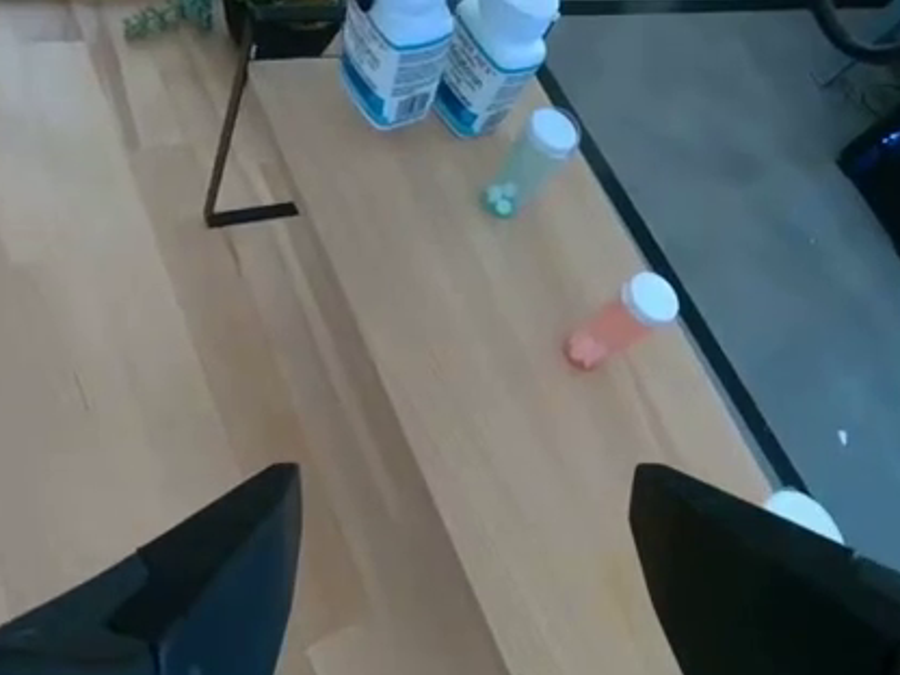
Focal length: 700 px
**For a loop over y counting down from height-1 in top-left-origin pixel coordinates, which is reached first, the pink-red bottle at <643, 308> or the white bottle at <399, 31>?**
the pink-red bottle

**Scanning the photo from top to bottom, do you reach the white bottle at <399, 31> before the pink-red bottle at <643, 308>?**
yes

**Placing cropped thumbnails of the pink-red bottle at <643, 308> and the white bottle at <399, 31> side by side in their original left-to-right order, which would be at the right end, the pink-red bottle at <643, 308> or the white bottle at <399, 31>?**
the pink-red bottle

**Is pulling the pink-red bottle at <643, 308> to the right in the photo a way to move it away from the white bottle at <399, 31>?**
yes

